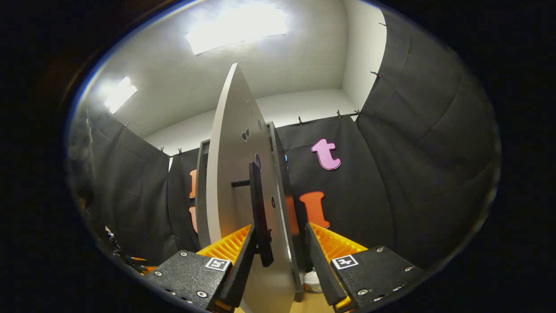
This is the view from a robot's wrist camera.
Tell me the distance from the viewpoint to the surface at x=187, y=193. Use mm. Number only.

786

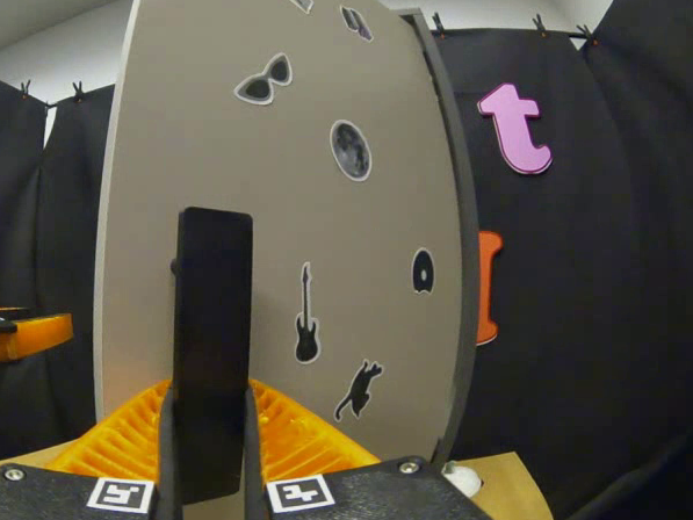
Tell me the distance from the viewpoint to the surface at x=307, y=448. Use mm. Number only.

100

